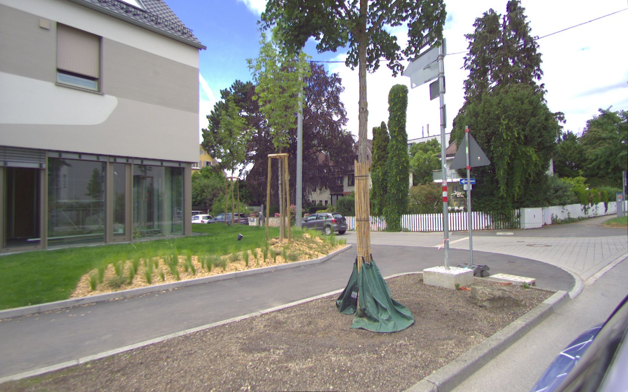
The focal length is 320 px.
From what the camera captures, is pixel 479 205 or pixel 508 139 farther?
pixel 479 205

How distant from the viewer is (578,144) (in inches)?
1602

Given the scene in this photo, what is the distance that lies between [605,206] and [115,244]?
109 ft

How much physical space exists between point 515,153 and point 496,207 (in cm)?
311

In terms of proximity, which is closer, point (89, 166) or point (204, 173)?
point (89, 166)

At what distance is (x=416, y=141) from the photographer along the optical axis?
74.8 m

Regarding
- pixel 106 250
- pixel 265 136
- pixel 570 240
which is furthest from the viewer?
pixel 265 136

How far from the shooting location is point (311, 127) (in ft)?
113

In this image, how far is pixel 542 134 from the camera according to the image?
17.3m

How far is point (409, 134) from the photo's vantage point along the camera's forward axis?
833 inches

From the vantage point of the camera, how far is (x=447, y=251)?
10.6 m

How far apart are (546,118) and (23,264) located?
71.6 ft

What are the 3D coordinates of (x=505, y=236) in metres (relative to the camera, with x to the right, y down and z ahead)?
(8.89, 1.97, 14.78)

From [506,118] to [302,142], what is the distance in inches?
415

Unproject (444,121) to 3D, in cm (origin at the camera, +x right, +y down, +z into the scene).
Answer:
(235, -119, 568)

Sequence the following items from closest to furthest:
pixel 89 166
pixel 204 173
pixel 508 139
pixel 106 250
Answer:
pixel 106 250 → pixel 89 166 → pixel 508 139 → pixel 204 173

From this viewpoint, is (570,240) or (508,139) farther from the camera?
(508,139)

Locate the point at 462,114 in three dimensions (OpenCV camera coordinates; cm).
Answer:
(919, -447, 1949)

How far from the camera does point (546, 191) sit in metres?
18.7

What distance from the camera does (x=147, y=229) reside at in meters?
12.8

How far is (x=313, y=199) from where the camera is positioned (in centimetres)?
5507

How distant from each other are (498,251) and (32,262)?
1214cm

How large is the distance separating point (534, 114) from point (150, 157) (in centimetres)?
1871
